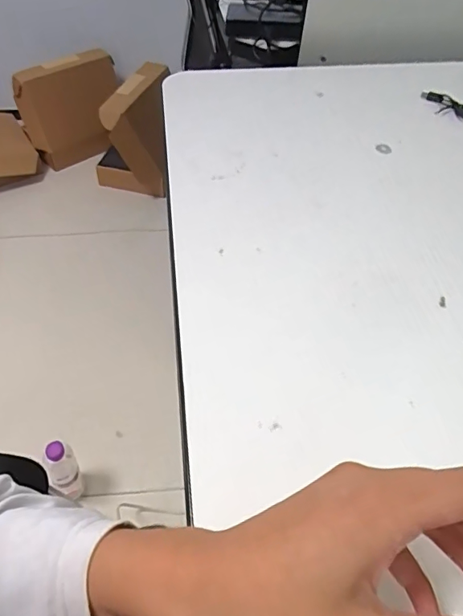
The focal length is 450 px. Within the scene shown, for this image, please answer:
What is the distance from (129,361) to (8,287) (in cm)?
52.6

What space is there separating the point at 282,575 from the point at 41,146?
180.4 cm

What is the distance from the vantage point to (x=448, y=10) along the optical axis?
2.026 ft

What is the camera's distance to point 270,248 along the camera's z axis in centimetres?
37.6

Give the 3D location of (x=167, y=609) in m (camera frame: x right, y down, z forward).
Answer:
(-0.026, 0.116, 0.190)

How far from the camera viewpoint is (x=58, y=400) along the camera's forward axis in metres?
1.785

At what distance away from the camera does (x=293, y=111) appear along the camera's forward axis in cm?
51.3

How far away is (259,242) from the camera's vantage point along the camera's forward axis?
0.377 meters

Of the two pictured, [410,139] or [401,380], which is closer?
[401,380]

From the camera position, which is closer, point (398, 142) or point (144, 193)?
point (398, 142)

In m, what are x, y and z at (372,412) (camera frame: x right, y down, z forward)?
(0.092, 0.067, 0.322)

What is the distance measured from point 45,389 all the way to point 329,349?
1.662 m

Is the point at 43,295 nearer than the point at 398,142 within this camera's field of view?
No

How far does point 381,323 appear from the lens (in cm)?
34.3

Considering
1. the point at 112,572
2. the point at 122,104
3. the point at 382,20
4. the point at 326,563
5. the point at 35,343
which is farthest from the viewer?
the point at 35,343

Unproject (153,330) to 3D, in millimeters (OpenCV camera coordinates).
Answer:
(-295, 80, 1710)

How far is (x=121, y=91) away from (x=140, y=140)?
0.174m

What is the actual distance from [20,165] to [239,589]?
5.165ft

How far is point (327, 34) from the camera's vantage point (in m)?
0.609

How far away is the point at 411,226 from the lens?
0.400 m

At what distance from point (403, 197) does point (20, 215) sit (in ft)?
4.420

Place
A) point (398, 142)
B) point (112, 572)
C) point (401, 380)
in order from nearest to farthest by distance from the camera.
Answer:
point (112, 572)
point (401, 380)
point (398, 142)

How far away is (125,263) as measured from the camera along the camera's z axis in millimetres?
1511
